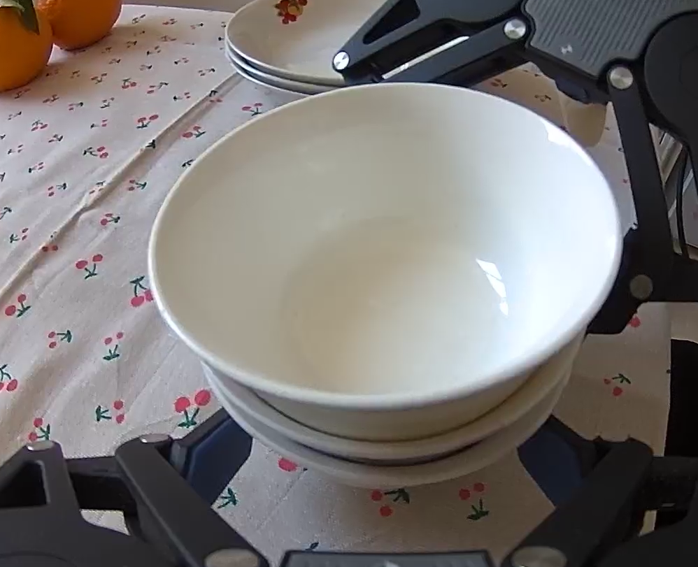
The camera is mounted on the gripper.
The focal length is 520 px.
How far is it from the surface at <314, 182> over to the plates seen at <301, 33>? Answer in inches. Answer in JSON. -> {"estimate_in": 10.4}
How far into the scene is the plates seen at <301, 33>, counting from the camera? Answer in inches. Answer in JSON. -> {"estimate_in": 14.3}
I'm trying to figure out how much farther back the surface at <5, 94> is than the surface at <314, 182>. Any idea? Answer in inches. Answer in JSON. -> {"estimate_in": 7.8}
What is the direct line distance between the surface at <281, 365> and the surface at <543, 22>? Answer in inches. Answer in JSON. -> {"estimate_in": 5.2}
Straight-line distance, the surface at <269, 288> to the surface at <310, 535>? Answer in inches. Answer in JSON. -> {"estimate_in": 3.2}
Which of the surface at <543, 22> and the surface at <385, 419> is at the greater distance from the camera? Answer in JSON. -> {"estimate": "surface at <543, 22>"}
